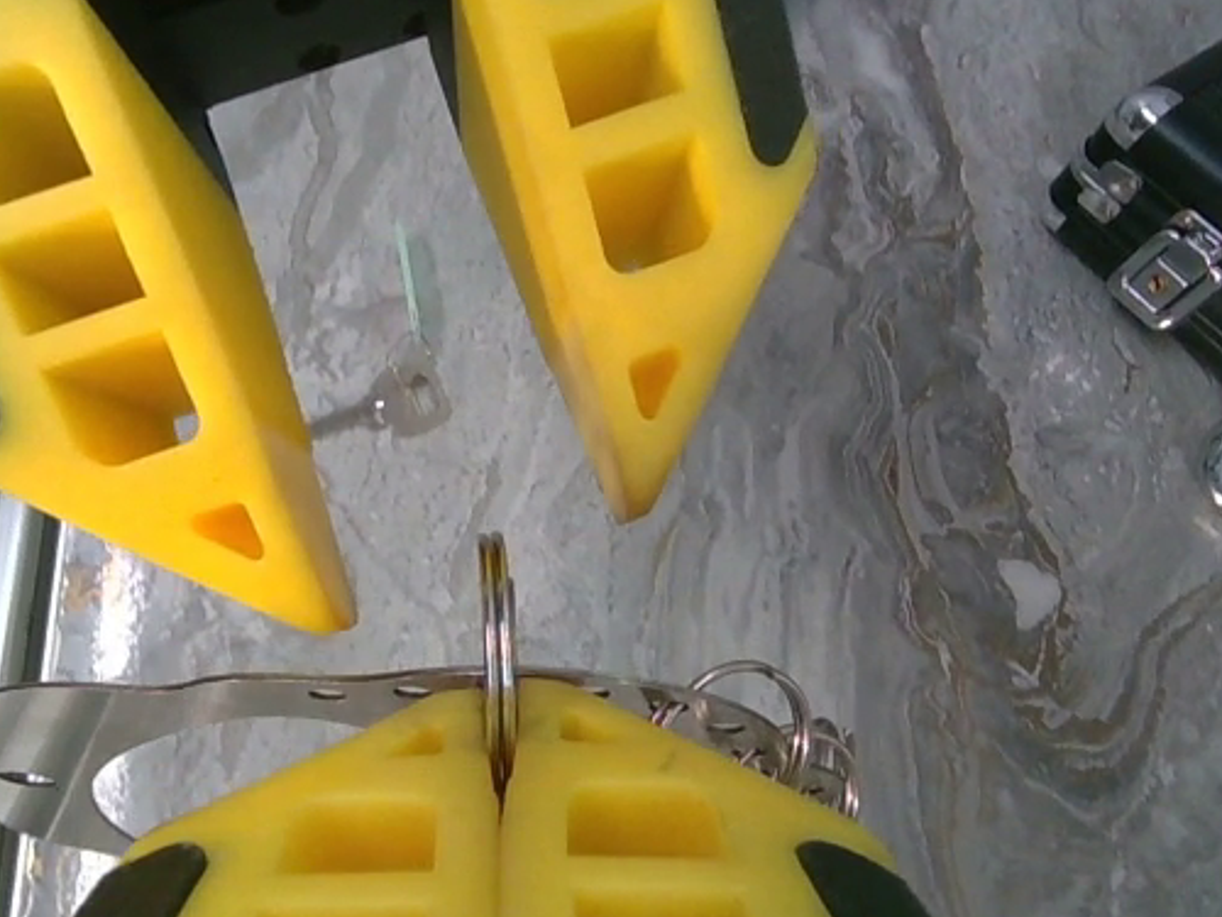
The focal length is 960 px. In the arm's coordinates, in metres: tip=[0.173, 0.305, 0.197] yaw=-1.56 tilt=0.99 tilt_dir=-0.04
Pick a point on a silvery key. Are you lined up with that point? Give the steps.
Silvery key: at (402, 392)
Spot straight below the gripper: (500, 739)
Offset right in the image ≈ -0.017 m
Offset up in the image ≈ 0.142 m
Image right, in the arm's axes = (cos(yaw), sin(yaw)) = (cos(-1.56), sin(-1.56)) = (0.011, -1.000)
Image up, in the arm's axes = (-sin(yaw), cos(yaw)) = (1.000, 0.011)
Move = offset right × image right + offset up × image up = -0.017 × (0.011, -1.000) + 0.142 × (1.000, 0.011) = (0.142, 0.019) m
Target = tip + move = (0.173, 0.305) + (0.142, 0.019) = (0.315, 0.324) m
Length of the move = √(0.142² + 0.019²) = 0.143 m
Lined up (within 0.02 m)? 0.143 ≥ 0.02, so no
